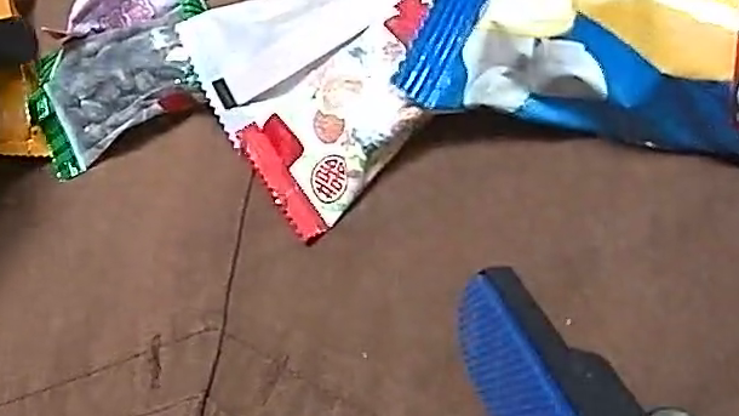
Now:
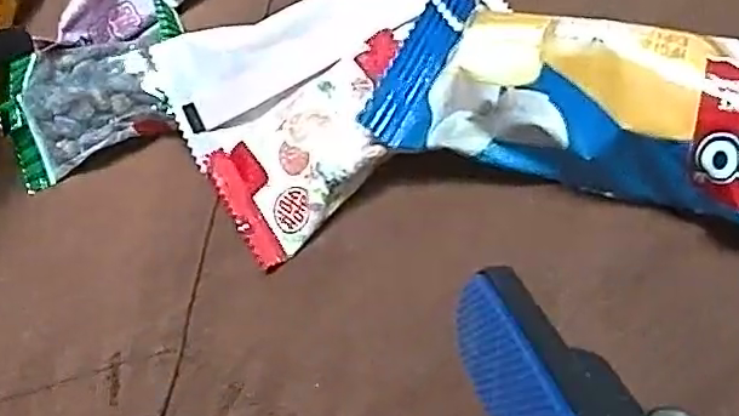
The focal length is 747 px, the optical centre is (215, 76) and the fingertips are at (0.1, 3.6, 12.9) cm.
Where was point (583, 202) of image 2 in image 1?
[625, 153]
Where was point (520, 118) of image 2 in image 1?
[556, 70]
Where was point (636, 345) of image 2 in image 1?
[683, 294]
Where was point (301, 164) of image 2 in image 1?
[336, 131]
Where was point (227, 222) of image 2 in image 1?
[263, 196]
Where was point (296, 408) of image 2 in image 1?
[341, 379]
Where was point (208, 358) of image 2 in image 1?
[250, 334]
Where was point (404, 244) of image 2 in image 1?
[445, 206]
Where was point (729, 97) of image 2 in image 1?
out of view
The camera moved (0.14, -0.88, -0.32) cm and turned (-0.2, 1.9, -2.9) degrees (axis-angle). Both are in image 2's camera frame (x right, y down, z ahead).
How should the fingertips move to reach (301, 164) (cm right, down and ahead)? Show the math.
Same point in image 1: (336, 131)
Lens distortion: small
Without the rotation = (336, 131) rotated by (0.2, -1.9, 2.9) degrees = (308, 134)
Parallax in y = 134 − 164 = -30 px
Pixels from centre = 134 − 76 = 58 px
Depth = (focal length × move down − pixels from centre × move ahead) / parallax = (747 × (-0.88) − 58 × (-0.32)) / (-30) = (-657.36 − (-18.56)) / (-30) = -638.8 / (-30) = 21.3 cm
Right of the camera = (x − centre x) × depth / focal length = (301 − 215) × 21.3 / 747 = 2.5 cm
Down from the camera = (y − centre y) × depth / focal length = (164 − 76) × 21.3 / 747 = 2.5 cm
Offset = (right, down, depth) − fingertips = (2.5, 2.5, 21.3) − (0.1, 3.6, 12.9) = (2.4, -1.1, 8.4) cm
Would the fingertips close on that exact spot? no
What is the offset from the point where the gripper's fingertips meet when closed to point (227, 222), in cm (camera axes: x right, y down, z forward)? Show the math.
Same point in image 1: (263, 196)
Lens distortion: small
Without the rotation = (263, 196) rotated by (0.2, -1.9, 2.9) degrees = (232, 195)
Parallax in y = 195 − 222 = -27 px
Pixels from centre = 195 − 76 = 119 px
Depth = (focal length × move down − pixels from centre × move ahead) / parallax = (747 × (-0.88) − 119 × (-0.32)) / (-27) = (-657.36 − (-38.08)) / (-27) = -619.28 / (-27) = 22.9 cm
Right of the camera = (x − centre x) × depth / focal length = (227 − 215) × 22.9 / 747 = 0.4 cm
Down from the camera = (y − centre y) × depth / focal length = (222 − 76) × 22.9 / 747 = 4.5 cm
Offset = (right, down, depth) − fingertips = (0.4, 4.5, 22.9) − (0.1, 3.6, 12.9) = (0.3, 0.9, 10.0) cm
Would the fingertips close on that exact spot? no
